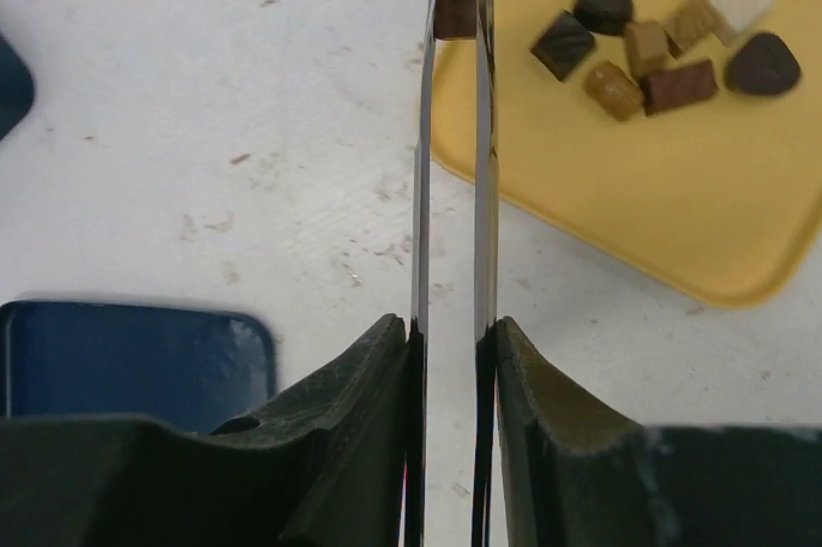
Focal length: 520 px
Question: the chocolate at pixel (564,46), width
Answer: 2.6 centimetres

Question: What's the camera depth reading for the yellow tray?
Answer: 28.1 centimetres

